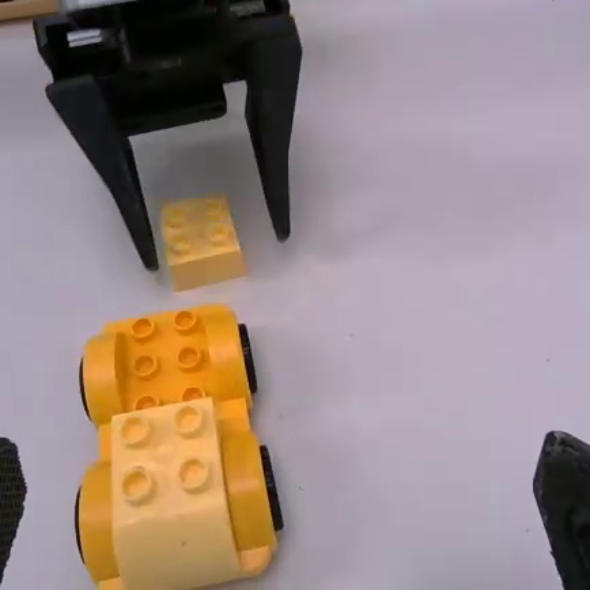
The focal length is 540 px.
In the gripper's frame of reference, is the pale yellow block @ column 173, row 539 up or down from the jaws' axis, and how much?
2.2 inches down

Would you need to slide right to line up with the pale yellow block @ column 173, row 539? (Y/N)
N

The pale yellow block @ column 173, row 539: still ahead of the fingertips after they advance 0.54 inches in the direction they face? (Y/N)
Y

